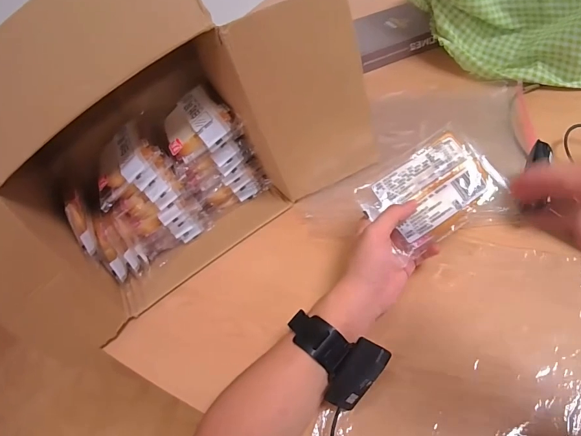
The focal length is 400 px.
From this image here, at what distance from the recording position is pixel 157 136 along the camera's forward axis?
1.781 feet

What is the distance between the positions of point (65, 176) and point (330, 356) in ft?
1.491

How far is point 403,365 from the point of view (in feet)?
1.260

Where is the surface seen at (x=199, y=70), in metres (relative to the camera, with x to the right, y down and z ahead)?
(-0.143, -0.215, 0.555)

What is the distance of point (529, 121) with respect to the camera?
0.502 metres

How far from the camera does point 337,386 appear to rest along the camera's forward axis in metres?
0.345

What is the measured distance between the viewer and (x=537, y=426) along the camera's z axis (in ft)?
0.921

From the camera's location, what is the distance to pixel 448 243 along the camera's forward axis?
43.7cm

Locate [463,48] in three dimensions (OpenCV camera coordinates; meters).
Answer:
(0.298, -0.313, 0.626)

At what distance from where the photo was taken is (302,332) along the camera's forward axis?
0.373 meters

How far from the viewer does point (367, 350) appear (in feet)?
1.148

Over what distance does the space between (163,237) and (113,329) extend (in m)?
0.152

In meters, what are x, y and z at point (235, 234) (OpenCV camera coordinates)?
(-0.077, 0.023, 0.556)

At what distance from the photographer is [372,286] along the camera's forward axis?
0.374m
